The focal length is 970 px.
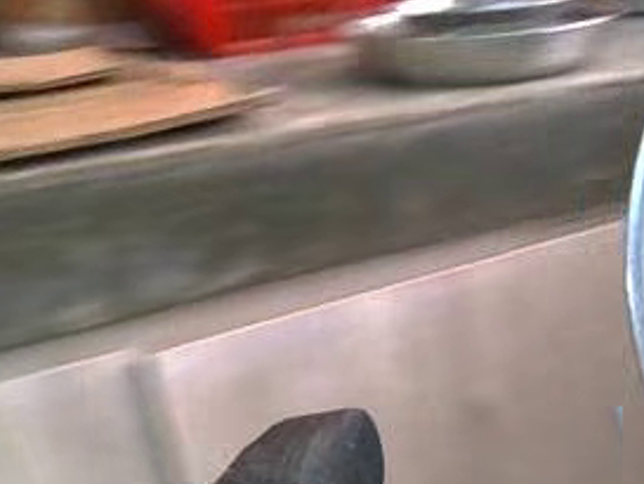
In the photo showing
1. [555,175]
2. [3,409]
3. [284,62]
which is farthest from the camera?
[284,62]

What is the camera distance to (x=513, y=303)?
1.905ft

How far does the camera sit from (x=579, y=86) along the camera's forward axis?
22.48 inches

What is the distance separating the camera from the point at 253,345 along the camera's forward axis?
20.59 inches

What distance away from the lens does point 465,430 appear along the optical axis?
592mm

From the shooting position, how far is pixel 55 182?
0.47m

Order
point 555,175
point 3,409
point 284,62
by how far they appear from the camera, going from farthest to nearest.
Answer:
1. point 284,62
2. point 555,175
3. point 3,409

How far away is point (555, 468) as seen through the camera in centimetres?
63.1

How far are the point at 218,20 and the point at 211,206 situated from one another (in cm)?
37.4

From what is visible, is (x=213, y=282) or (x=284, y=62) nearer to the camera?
(x=213, y=282)

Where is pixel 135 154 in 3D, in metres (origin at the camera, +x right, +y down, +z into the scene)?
(-0.088, -0.040, 0.494)

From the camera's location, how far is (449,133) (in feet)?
1.76

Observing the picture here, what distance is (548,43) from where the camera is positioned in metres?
0.59

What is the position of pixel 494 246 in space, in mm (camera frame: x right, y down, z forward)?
(101, 3, 566)

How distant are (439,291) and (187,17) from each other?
0.38 m

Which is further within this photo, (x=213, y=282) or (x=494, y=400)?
(x=494, y=400)

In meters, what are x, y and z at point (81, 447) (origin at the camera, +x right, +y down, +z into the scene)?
(-0.122, 0.106, 0.508)

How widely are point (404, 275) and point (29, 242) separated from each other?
195 millimetres

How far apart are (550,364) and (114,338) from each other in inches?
10.66

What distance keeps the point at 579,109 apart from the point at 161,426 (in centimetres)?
29.6

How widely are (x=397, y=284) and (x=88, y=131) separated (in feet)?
0.58

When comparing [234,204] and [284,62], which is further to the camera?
[284,62]

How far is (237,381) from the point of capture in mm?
525
